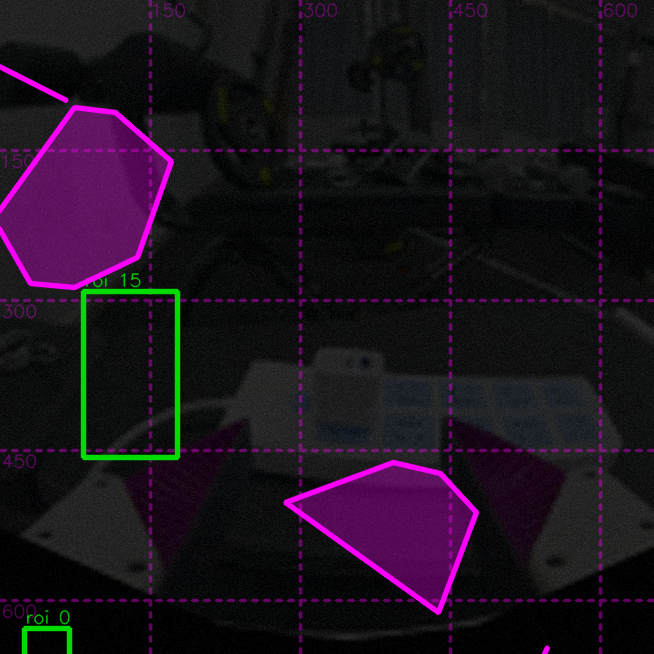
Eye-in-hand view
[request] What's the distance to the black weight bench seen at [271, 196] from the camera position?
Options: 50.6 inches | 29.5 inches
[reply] 29.5 inches
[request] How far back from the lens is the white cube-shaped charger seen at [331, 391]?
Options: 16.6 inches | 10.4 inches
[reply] 10.4 inches
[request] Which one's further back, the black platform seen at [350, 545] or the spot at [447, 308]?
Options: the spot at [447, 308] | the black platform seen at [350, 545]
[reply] the spot at [447, 308]
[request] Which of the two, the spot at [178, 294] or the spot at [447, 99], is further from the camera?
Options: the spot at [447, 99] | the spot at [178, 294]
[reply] the spot at [447, 99]
